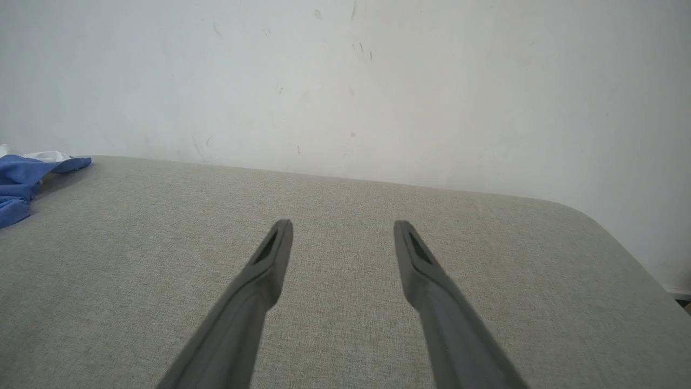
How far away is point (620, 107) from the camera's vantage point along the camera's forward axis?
0.447 m

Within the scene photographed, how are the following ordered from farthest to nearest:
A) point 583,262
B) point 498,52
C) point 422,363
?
point 498,52, point 583,262, point 422,363

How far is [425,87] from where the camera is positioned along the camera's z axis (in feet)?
1.613

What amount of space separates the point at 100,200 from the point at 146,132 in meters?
0.340

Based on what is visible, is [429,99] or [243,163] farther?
[243,163]

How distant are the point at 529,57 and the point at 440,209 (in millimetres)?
302

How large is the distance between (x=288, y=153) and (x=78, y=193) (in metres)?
0.368

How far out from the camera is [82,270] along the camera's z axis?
26.8 centimetres

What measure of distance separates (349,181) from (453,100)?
250 mm

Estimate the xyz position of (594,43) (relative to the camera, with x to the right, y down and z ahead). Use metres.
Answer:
(0.404, -0.241, 0.405)

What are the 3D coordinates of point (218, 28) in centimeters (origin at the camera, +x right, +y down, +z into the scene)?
(-23.5, -31.1, 49.4)

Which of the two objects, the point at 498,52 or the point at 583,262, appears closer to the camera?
the point at 583,262

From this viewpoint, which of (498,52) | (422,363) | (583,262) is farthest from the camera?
(498,52)

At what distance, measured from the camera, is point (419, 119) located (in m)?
0.525

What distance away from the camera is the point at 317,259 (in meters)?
0.294

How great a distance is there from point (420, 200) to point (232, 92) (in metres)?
0.442

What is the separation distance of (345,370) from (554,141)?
55.3 centimetres

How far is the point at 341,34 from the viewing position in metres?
0.468

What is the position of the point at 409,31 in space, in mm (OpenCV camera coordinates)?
(112, -274, 446)

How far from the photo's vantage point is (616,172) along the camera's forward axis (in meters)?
0.506

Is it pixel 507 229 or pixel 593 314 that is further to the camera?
pixel 507 229

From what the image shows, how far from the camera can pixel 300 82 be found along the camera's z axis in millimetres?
526

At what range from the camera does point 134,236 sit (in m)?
0.312
